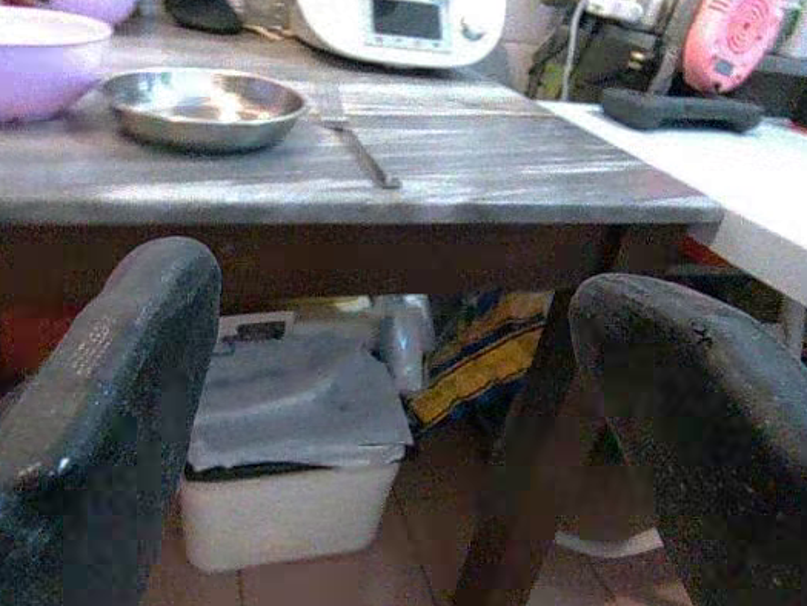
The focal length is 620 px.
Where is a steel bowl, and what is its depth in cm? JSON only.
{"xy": [168, 102], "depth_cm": 49.0}
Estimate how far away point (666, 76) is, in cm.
81.6
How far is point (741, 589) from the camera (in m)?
0.066
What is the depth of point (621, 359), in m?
0.090
